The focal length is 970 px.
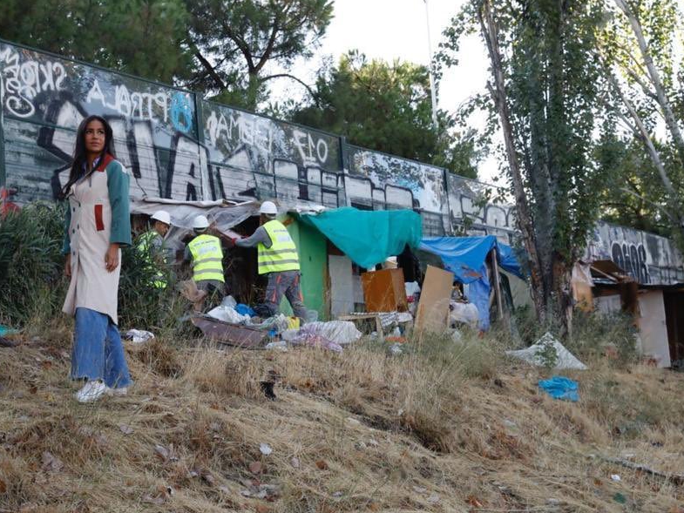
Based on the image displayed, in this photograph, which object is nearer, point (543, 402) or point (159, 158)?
point (543, 402)

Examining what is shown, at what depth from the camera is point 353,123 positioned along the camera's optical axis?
104 ft

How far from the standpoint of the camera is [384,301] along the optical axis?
1445cm

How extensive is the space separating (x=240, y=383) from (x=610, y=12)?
1373cm

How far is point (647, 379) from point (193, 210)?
6.64m

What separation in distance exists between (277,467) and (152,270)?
14.0ft

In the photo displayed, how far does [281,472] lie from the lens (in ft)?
19.6

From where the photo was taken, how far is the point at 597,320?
659 inches

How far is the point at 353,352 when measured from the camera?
31.3 ft

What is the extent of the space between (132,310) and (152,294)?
1.00ft

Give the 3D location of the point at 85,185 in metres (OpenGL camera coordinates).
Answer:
(-1.67, 0.47, -6.23)

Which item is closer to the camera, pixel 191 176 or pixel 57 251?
pixel 57 251

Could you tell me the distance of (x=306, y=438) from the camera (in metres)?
6.62

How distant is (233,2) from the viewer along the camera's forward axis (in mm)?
29153

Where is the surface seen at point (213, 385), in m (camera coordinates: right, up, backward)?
(-0.97, -0.97, -7.25)

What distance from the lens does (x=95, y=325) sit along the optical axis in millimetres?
6117

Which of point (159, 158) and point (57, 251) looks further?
point (159, 158)

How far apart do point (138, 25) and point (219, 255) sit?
13.0 m

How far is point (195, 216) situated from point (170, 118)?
3.47m

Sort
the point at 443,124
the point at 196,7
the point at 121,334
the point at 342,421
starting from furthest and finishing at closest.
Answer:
the point at 196,7 → the point at 443,124 → the point at 121,334 → the point at 342,421

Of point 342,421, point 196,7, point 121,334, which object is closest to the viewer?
point 342,421

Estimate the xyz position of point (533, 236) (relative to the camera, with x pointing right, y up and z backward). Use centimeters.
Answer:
(327, 34, -1668)

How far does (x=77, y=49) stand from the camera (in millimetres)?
21408
